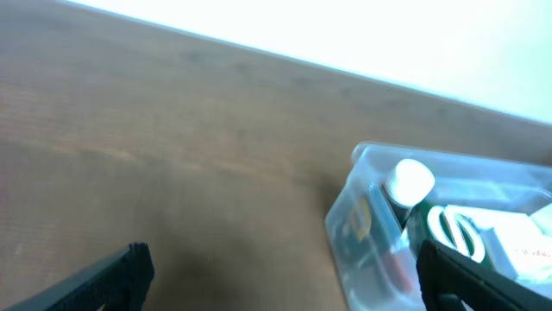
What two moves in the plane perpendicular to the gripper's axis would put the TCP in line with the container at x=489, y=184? Aligning the claw with the container at x=489, y=184 in the gripper's own frame takes 25.8 cm right and 10.8 cm down.
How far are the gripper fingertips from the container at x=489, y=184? The gap from the gripper tips to the container at x=489, y=184 is around 35.5 cm.
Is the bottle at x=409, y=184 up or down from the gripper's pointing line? In the gripper's frame, the vertical direction toward the bottle at x=409, y=184 is down.
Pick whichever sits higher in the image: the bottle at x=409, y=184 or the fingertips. The bottle at x=409, y=184 is higher in the image.
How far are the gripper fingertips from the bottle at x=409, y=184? The gap from the gripper tips to the bottle at x=409, y=184 is around 15.3 cm.
